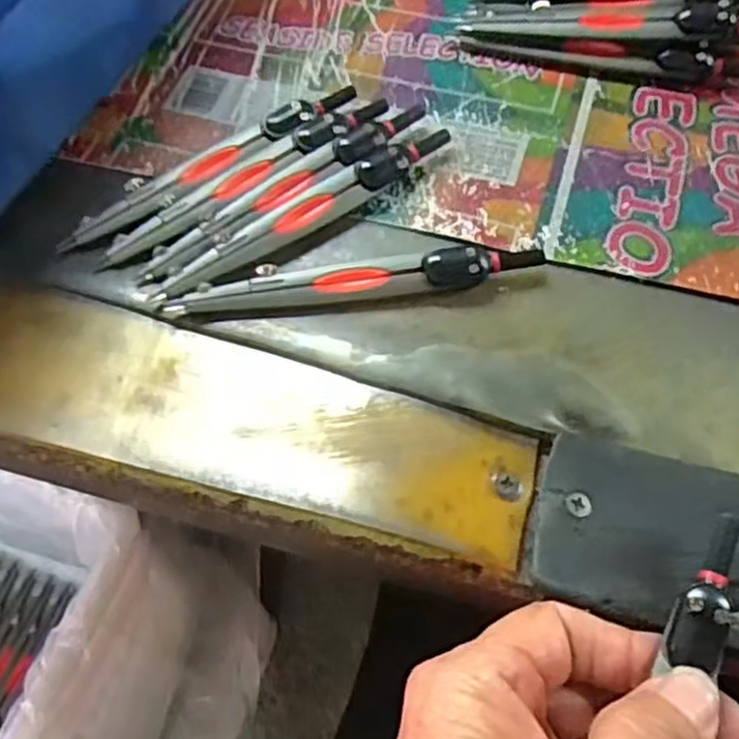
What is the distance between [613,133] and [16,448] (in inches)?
10.03

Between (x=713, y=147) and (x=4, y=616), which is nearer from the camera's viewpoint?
(x=713, y=147)

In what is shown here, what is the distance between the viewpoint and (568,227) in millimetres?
270

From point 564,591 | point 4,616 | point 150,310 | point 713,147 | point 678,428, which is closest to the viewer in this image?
point 564,591

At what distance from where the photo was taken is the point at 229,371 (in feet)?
0.793

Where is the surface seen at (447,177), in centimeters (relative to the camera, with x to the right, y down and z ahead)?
(3.1, -7.6, 28.5)

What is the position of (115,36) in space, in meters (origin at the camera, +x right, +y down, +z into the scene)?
(-0.104, -0.136, 0.294)

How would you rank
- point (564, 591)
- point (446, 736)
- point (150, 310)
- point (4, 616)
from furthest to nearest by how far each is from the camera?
1. point (4, 616)
2. point (150, 310)
3. point (564, 591)
4. point (446, 736)

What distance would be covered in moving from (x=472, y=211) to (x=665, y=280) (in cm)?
7.4

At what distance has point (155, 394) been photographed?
0.783 feet

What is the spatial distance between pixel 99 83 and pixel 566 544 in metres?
0.256

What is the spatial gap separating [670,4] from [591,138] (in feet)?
0.228

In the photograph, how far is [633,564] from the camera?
0.202 m

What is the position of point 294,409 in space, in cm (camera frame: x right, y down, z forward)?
(-2.4, 1.3, 23.2)

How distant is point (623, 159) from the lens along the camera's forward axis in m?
0.288

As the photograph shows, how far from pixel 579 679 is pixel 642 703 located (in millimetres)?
25

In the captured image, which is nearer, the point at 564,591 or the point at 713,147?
the point at 564,591

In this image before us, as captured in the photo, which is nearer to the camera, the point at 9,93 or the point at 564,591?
the point at 564,591

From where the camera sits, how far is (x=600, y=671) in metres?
0.190

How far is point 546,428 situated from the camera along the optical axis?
22.6cm

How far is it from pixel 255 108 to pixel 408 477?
179 millimetres

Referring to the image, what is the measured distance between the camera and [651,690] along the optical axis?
17.5 centimetres

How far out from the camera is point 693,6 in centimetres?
30.1
